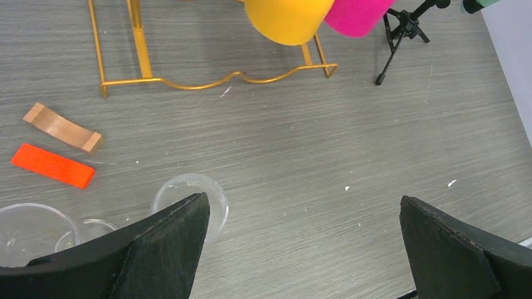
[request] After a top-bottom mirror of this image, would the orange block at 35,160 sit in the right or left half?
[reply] Left
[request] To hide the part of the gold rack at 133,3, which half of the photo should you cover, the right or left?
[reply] Left
